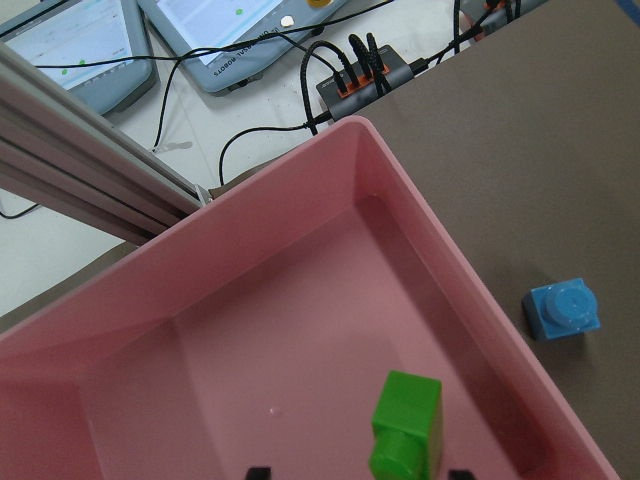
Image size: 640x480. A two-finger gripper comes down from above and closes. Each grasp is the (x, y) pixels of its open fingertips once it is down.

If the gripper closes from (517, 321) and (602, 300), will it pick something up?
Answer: No

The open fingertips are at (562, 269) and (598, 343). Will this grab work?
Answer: Yes

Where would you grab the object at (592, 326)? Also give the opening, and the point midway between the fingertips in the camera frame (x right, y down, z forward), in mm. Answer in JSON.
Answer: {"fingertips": [[546, 269], [583, 352]], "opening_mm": 54, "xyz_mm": [153, 45, 290]}

